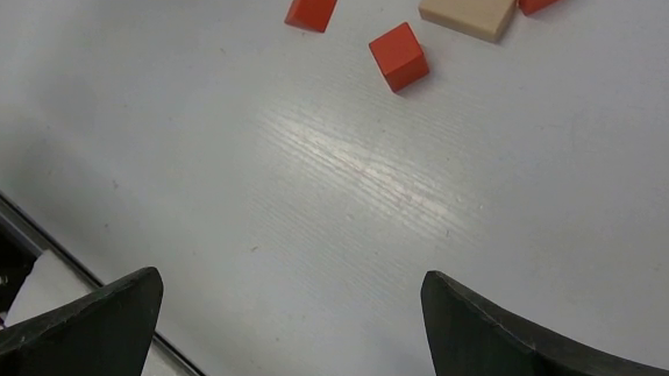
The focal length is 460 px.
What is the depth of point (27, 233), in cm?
46.3
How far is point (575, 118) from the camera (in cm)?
28.7
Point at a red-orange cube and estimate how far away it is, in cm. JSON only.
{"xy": [398, 55], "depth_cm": 30.6}
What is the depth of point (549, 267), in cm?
28.3
